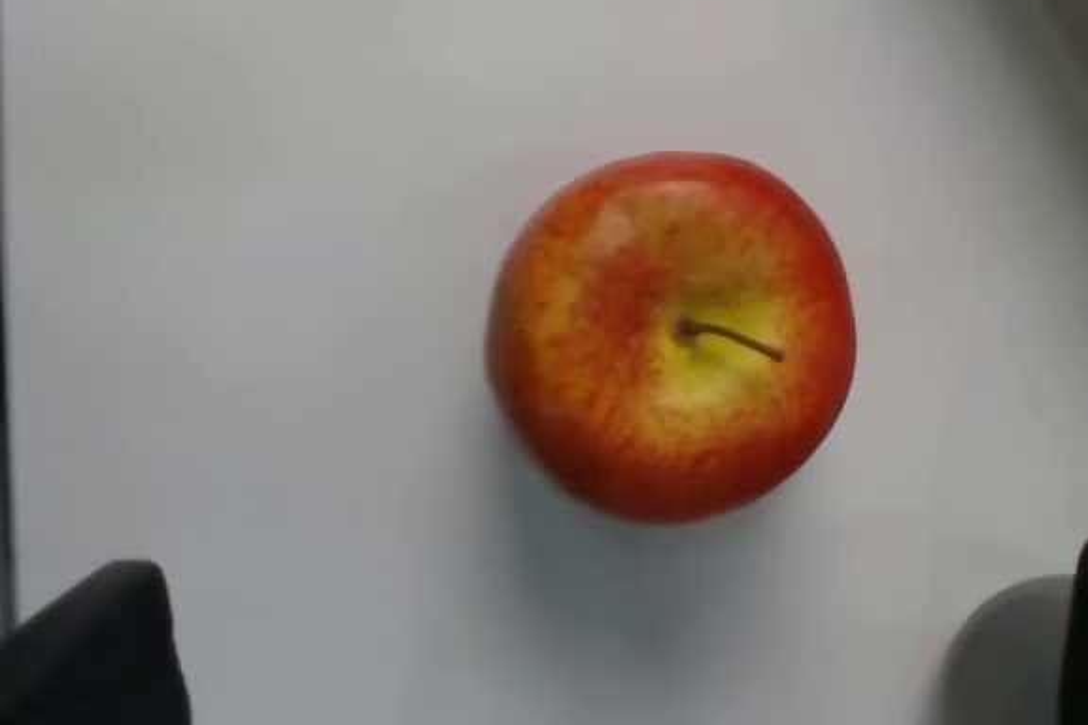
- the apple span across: 7.5 centimeters
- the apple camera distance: 22.7 centimeters
